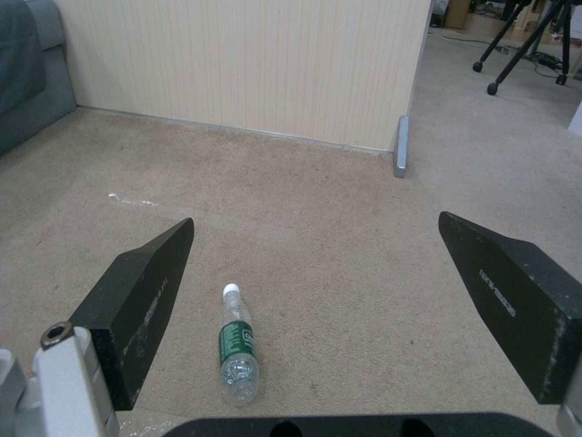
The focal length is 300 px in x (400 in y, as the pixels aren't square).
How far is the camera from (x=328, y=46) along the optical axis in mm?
950

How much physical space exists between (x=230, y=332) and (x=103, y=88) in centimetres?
97.6

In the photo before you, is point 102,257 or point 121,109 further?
point 121,109

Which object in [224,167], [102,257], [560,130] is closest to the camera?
[102,257]

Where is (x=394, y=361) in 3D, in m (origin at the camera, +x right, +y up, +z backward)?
(0.191, -0.200, -0.548)

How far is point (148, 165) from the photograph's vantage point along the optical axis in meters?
0.898

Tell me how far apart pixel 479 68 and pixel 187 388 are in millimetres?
2401

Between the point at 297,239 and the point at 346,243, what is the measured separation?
126 mm

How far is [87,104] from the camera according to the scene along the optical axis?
1108 mm

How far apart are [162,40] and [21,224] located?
57.3 cm

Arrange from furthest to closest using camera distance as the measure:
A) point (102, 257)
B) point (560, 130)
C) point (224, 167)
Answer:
point (560, 130), point (224, 167), point (102, 257)

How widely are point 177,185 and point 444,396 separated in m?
0.747

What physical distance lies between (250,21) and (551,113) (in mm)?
1701

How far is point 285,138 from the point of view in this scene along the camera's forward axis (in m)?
1.101

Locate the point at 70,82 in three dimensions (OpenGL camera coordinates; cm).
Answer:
(-79.9, 36.8, -105.2)

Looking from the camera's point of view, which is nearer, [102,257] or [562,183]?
[102,257]

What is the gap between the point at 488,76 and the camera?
1992mm

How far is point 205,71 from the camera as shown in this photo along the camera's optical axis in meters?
1.010

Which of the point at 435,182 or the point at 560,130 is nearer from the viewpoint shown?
the point at 435,182

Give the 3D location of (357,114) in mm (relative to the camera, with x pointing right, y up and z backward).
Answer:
(234, 277, -1049)

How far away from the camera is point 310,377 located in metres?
0.514

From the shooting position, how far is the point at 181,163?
925 mm

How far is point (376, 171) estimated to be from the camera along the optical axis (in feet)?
3.299
